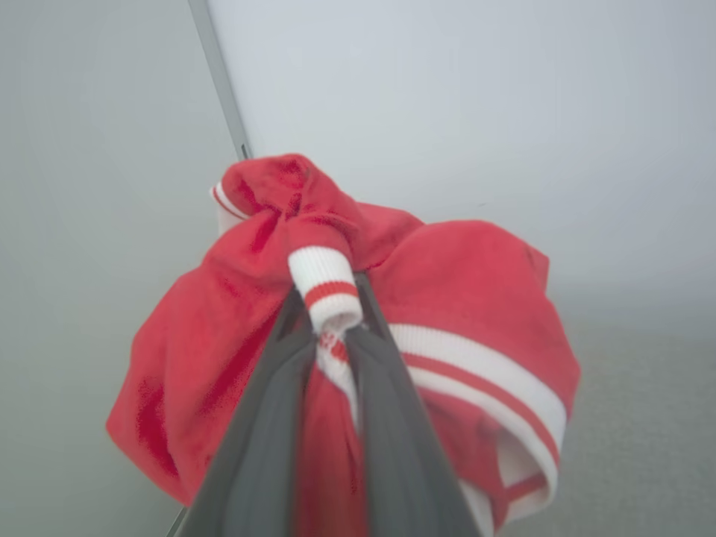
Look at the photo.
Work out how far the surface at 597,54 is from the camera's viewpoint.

351mm

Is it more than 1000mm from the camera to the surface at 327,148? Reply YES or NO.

NO

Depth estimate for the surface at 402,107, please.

451mm

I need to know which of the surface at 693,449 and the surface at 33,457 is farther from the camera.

The surface at 33,457

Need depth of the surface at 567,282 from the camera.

519mm

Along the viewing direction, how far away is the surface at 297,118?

510mm

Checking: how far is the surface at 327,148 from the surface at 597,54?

333mm

